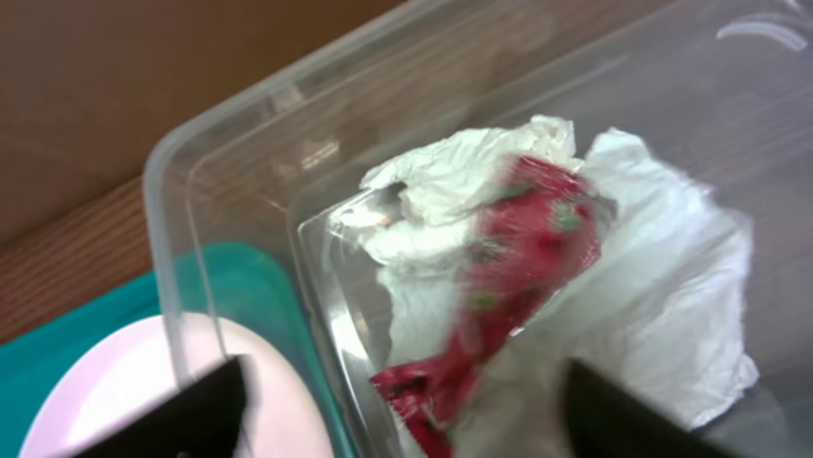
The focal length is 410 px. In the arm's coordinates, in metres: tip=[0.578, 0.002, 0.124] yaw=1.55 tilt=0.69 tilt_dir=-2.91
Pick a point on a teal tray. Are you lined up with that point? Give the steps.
Teal tray: at (249, 281)
Going straight down, the gripper lands at: (444, 354)
Error right in the image ~ -0.109 m
Error up in the image ~ 0.035 m
Image right, in the arm's axes = (cos(yaw), sin(yaw)) = (cos(1.55), sin(1.55)) = (0.021, 1.000)
Image up, in the arm's axes = (-sin(yaw), cos(yaw)) = (-1.000, 0.021)
Move = error right * image right + error up * image up = -0.109 * (0.021, 1.000) + 0.035 * (-1.000, 0.021) = (-0.037, -0.108) m
Goal = tip + move = (0.578, 0.002) + (-0.037, -0.108) = (0.541, -0.106) m
Distance to move = sqrt((-0.037)**2 + (-0.108)**2) = 0.114 m
Lined up (within 0.02 m)? 0.114 >= 0.02, so no
